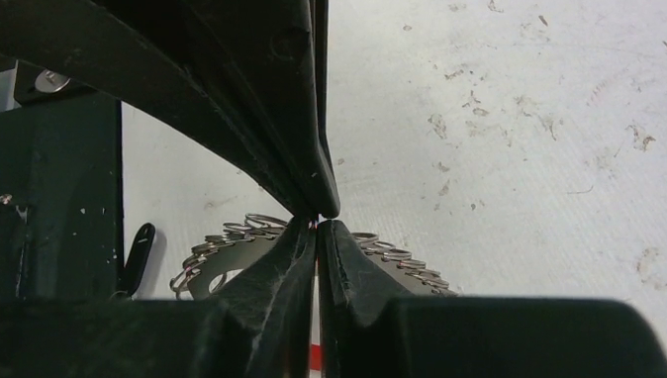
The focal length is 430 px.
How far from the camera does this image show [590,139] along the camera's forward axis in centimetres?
29.3

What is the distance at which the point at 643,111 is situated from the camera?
0.985 ft

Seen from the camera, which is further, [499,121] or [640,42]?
[640,42]

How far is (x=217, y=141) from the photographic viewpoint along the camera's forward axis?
4.25 inches

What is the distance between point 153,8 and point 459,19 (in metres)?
0.329

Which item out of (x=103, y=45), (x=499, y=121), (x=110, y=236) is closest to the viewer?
(x=103, y=45)

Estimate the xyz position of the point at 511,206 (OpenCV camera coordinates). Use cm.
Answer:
(11.2, 1.1, 27.2)

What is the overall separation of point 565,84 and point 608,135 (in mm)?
49

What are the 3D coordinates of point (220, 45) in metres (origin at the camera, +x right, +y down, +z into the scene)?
(-0.023, -0.029, 0.085)

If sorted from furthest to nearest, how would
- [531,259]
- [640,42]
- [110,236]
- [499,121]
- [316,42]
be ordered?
1. [640,42]
2. [499,121]
3. [110,236]
4. [531,259]
5. [316,42]

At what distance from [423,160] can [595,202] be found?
0.109m

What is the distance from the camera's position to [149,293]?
26.0cm

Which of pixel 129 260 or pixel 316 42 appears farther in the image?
pixel 129 260

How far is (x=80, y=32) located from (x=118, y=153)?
10.70 inches

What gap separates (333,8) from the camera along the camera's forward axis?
0.371 m

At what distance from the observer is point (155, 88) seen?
0.287ft

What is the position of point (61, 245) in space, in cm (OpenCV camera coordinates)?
(-17.9, 3.7, 27.8)

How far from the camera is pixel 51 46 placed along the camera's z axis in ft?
0.224

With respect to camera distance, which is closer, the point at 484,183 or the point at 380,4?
the point at 484,183

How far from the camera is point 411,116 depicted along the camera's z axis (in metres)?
0.310

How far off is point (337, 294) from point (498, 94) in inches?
10.83

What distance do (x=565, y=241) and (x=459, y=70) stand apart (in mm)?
146

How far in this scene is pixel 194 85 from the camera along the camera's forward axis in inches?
3.53
